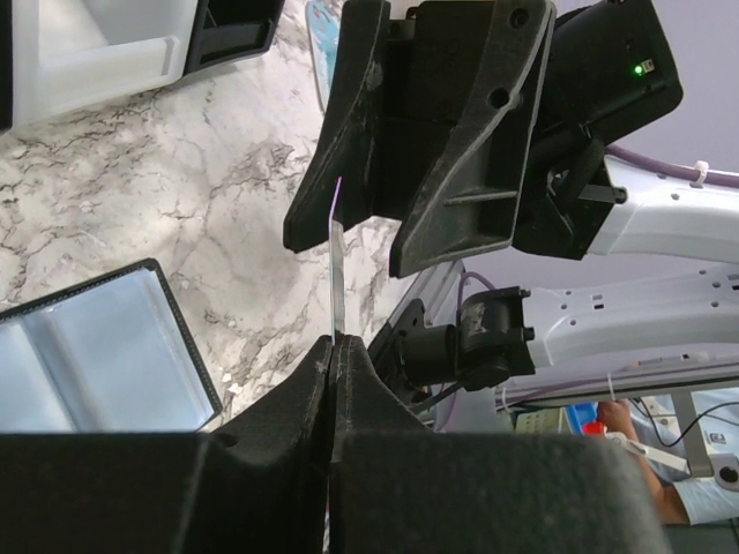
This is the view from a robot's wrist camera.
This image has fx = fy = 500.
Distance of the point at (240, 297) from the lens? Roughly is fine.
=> 36 cm.
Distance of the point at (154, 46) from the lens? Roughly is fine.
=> 27 cm.
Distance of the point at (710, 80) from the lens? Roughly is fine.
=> 60 cm.
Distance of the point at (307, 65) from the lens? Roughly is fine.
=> 53 cm.
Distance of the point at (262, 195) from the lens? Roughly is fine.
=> 41 cm.
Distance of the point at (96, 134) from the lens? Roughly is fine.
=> 28 cm.
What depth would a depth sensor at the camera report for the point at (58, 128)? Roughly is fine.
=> 26 cm.
